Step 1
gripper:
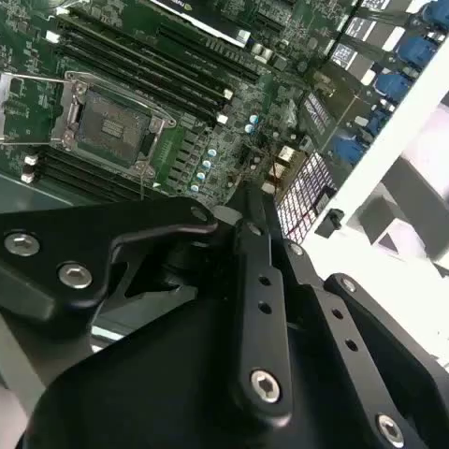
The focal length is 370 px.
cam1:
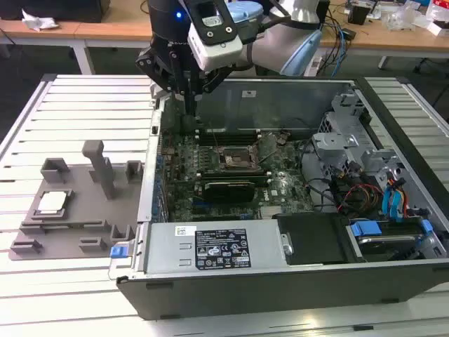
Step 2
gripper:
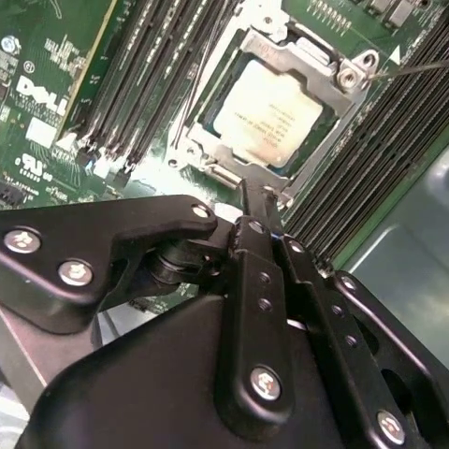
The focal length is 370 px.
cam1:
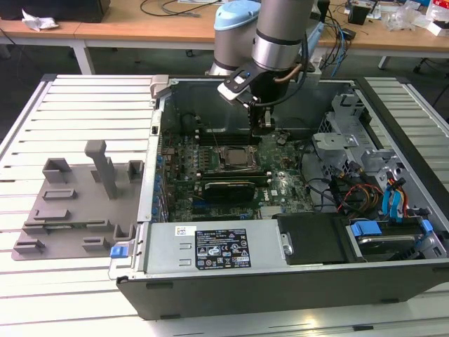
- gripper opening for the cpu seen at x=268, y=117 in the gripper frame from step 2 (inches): 1.8
